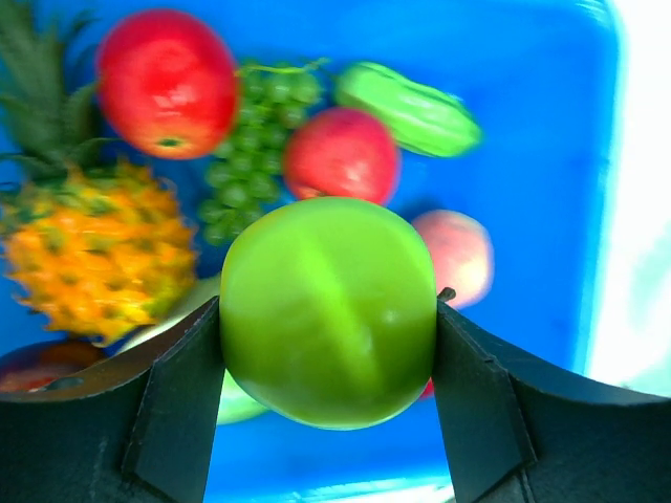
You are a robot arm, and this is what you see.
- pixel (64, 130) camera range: 8.5 in
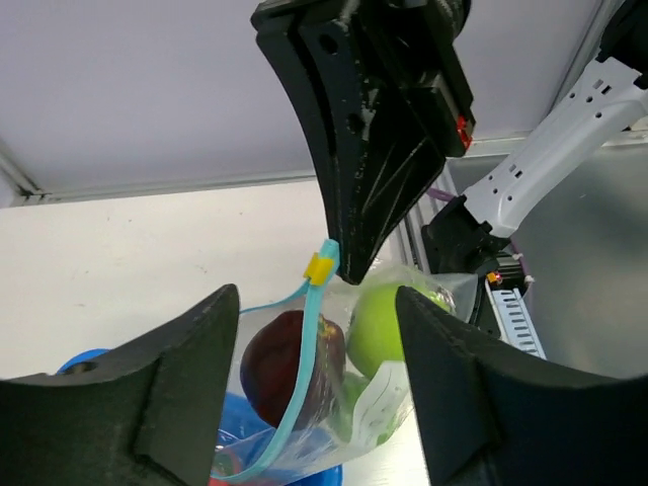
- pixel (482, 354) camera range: 3.3 in
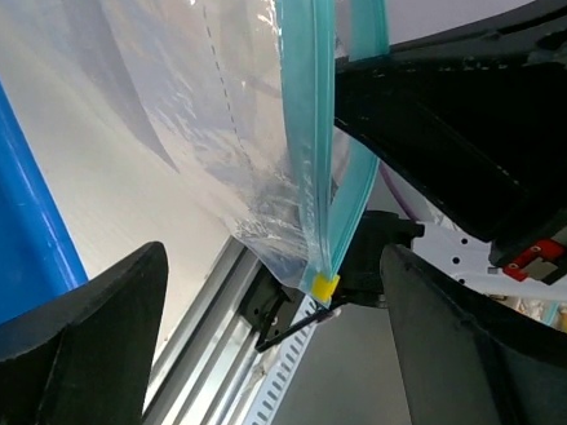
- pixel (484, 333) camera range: 3.2 in
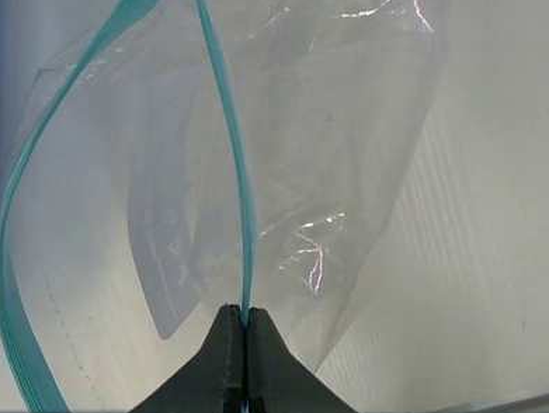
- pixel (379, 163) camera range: 12.4 in
